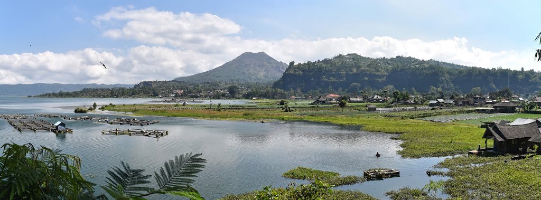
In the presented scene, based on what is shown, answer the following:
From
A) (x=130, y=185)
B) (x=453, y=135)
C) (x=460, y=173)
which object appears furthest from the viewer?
(x=453, y=135)

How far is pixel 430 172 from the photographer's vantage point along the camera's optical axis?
31594 millimetres

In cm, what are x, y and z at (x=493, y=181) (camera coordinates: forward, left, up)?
(2673, -1753, -639)

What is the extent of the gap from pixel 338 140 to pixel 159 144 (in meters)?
26.8

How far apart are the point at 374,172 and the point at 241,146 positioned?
69.1 feet

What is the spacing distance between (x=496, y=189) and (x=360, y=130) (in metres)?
40.5

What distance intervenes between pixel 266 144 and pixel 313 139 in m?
8.67

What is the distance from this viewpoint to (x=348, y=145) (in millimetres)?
48469

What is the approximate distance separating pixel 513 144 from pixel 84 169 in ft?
150

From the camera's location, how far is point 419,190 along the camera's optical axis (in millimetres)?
25688

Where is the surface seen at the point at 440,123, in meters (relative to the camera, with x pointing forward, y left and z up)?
(74.50, -37.30, -5.09)

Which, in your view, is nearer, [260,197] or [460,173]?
[260,197]

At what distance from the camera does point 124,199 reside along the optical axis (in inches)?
118

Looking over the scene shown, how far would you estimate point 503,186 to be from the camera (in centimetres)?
2564

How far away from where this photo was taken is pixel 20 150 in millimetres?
3377

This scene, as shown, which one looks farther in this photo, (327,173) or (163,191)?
(327,173)

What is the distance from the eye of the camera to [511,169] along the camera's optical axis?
30.0 meters

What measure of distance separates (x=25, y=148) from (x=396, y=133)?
62.9m

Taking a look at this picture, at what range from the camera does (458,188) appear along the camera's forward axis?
2575cm

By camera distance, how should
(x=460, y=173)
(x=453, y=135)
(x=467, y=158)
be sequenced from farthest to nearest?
(x=453, y=135) → (x=467, y=158) → (x=460, y=173)

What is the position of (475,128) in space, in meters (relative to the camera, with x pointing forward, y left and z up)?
(62.38, -37.52, -5.23)

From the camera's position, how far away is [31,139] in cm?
5269

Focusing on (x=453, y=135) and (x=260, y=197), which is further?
(x=453, y=135)
